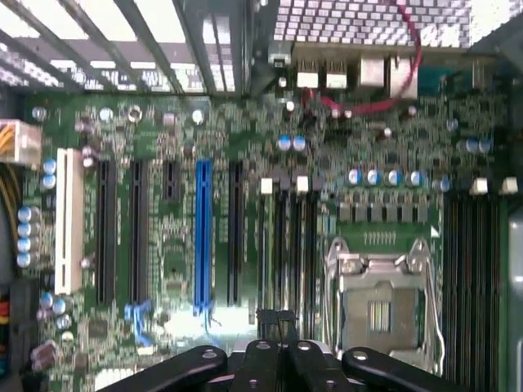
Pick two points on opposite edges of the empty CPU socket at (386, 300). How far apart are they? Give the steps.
True span ≈ 7.2 cm
Edges: (327, 300), (433, 301)
Span in the image = √((433 - 327)² + (301 - 300)²) = 106 px
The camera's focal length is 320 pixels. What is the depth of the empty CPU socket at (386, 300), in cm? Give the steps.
Distance from the camera = focal length × true span / span in the image = 320 × 7.2 / 106 = 21.7 cm
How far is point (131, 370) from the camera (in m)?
0.203
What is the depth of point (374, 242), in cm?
21.4
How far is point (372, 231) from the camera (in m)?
0.214
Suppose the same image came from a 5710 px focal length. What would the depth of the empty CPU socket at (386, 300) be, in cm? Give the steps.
Distance from the camera = focal length × true span / span in the image = 5710 × 7.2 / 106 = 387.8 cm
